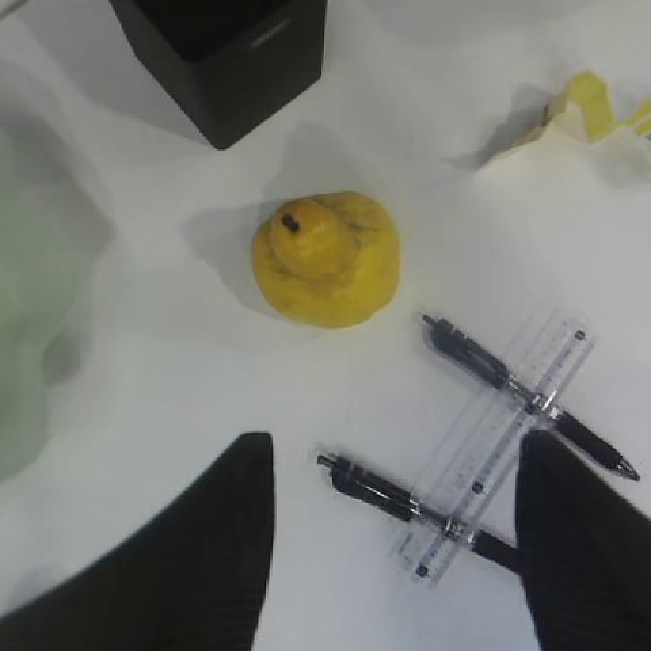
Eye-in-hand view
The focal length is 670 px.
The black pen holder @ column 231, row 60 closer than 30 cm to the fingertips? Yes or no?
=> yes
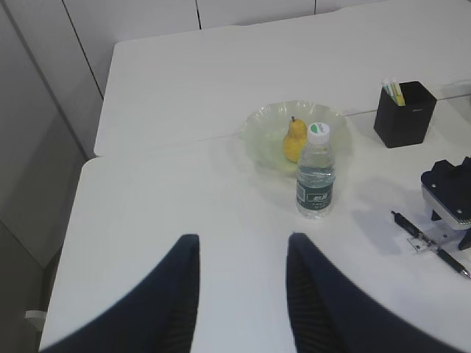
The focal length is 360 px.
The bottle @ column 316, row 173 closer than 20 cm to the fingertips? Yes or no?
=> no
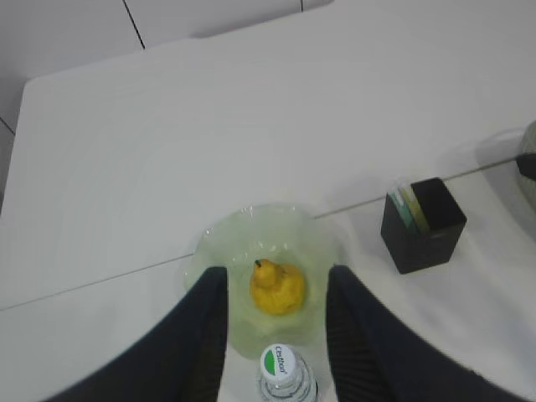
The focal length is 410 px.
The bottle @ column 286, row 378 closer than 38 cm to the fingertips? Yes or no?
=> yes
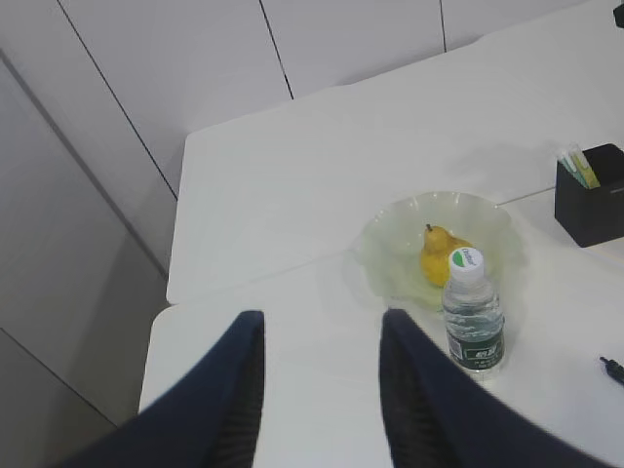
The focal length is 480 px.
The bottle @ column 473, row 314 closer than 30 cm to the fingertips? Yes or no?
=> no
